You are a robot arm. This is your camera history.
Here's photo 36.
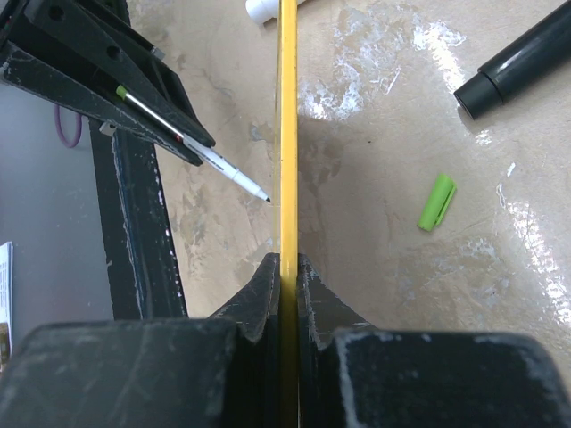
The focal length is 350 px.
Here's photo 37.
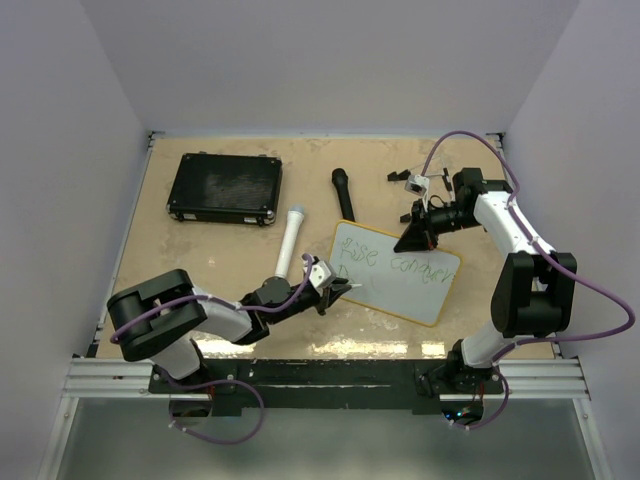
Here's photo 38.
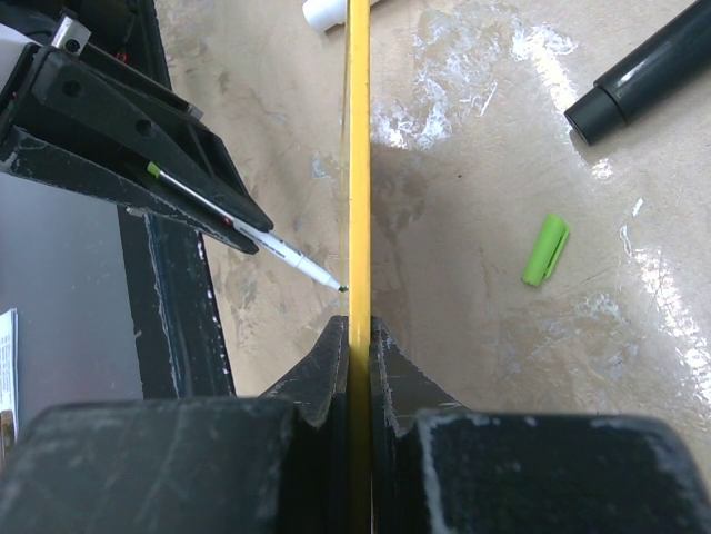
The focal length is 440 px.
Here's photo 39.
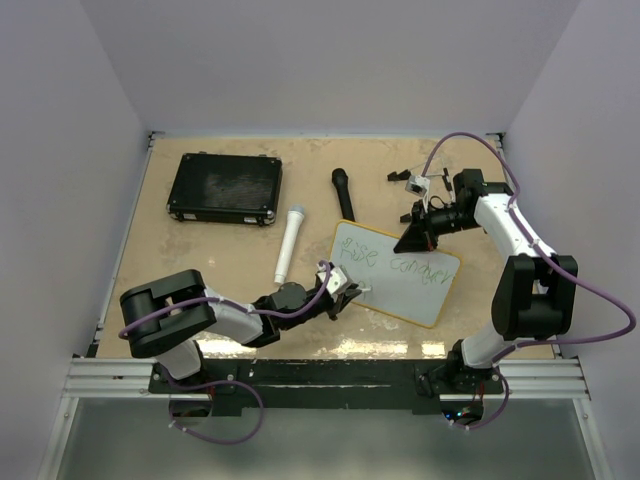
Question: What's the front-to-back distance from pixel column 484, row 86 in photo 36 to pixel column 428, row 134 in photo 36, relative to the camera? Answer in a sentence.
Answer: I'd say 1.6 in.

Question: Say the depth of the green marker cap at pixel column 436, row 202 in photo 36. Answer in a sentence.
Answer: It's roughly 9.9 in from the lens.

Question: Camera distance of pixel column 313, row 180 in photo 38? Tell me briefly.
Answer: Estimated at 13.9 in.

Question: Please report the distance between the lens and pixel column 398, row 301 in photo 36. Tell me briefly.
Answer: 10.4 in from the camera.

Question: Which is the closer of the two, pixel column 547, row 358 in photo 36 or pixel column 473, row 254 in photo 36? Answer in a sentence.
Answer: Pixel column 547, row 358 in photo 36 is closer.

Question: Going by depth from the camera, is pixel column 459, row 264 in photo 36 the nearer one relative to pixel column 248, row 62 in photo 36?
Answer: yes

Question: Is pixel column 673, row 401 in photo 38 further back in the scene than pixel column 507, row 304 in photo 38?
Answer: no

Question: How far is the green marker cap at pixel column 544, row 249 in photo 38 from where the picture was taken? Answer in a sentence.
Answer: I'd say 9.9 in.

